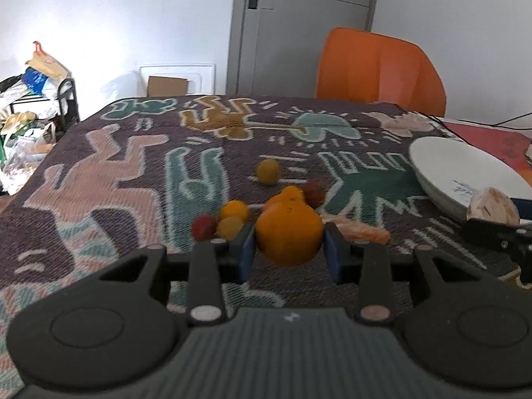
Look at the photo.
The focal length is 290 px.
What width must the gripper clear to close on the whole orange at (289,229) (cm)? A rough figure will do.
It measures about 3 centimetres.

